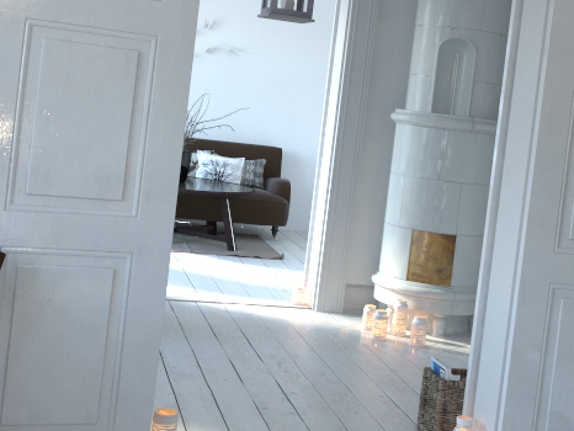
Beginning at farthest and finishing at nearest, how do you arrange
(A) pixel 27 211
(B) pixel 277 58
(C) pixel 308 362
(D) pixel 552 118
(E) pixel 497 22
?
1. (B) pixel 277 58
2. (E) pixel 497 22
3. (C) pixel 308 362
4. (D) pixel 552 118
5. (A) pixel 27 211

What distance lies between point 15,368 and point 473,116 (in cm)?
370

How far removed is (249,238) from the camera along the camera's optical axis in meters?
10.2

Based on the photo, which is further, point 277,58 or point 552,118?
point 277,58

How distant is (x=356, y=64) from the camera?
6.89 metres

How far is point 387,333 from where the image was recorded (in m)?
6.59

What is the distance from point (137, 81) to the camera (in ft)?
11.8

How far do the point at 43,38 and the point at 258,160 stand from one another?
707 cm

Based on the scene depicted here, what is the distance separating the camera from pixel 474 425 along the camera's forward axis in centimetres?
432

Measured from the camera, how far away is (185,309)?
263 inches

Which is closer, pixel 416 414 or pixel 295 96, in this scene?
pixel 416 414

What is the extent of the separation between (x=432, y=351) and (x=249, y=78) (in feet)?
17.1

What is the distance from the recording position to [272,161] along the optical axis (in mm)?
10705

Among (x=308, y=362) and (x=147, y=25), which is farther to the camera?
(x=308, y=362)

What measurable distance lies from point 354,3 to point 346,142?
34.8 inches

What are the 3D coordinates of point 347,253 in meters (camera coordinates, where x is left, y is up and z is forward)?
(-0.39, -0.24, 7.03)

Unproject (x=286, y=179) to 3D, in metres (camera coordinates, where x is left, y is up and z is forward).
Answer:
(0.00, 0.35, 10.42)

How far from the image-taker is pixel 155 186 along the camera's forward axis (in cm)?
367

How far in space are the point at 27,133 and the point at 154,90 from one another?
1.39ft

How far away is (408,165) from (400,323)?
950 millimetres

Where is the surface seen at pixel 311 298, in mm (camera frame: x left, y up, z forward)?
(-159, -535, 7142)

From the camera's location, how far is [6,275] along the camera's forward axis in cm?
356

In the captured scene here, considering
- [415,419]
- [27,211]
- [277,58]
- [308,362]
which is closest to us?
[27,211]
